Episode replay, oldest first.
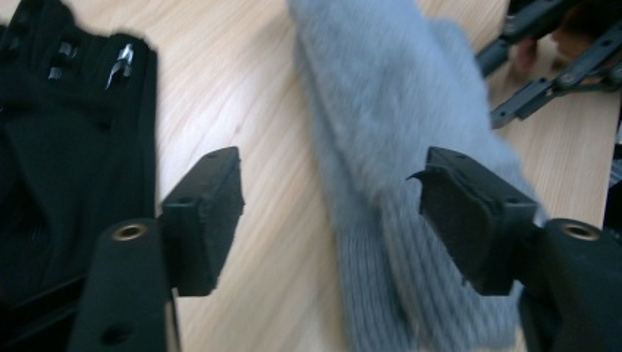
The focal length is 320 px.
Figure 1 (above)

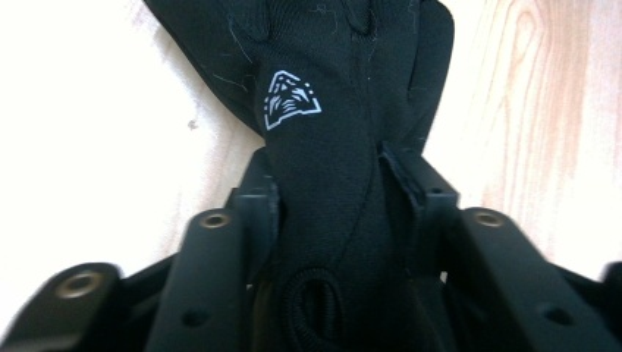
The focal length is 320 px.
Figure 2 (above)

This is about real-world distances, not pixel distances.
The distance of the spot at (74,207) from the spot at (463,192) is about 13.7 centimeters.
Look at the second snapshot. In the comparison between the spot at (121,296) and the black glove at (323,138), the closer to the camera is the spot at (121,296).
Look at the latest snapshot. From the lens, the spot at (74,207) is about 10.0 centimeters away.
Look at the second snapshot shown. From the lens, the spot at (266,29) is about 9.3 centimeters away.
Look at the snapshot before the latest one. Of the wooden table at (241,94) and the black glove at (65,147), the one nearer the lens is the black glove.
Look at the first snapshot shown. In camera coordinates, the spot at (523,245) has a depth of 7.2 centimeters.
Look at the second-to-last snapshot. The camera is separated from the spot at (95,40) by 19.0 centimeters.
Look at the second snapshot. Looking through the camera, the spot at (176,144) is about 11.0 centimeters away.
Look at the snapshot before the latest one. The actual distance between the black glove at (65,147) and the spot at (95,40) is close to 7.5 centimeters.
